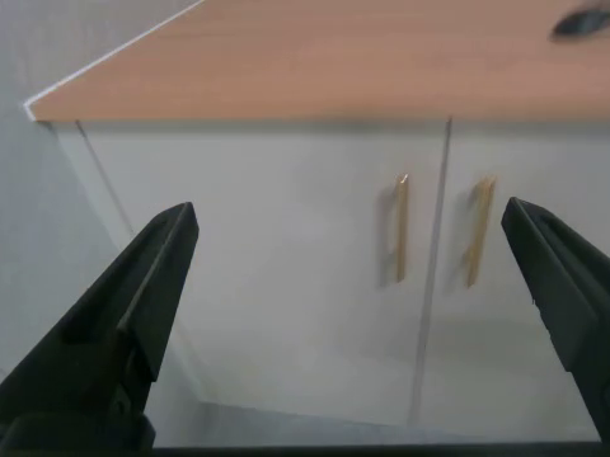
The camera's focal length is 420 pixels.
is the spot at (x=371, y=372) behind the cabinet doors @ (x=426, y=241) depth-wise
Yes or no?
Yes
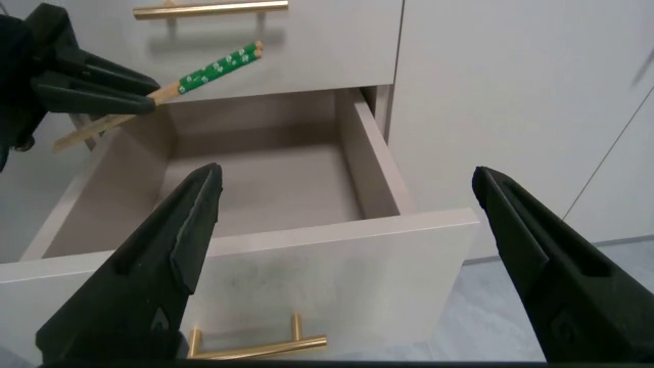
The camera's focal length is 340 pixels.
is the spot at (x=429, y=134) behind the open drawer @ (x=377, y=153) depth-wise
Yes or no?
Yes
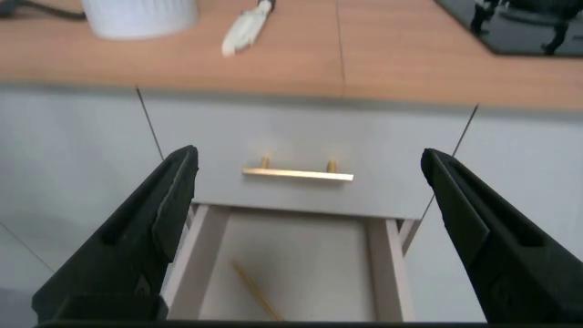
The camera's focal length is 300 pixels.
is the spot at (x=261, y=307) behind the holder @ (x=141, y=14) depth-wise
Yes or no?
Yes
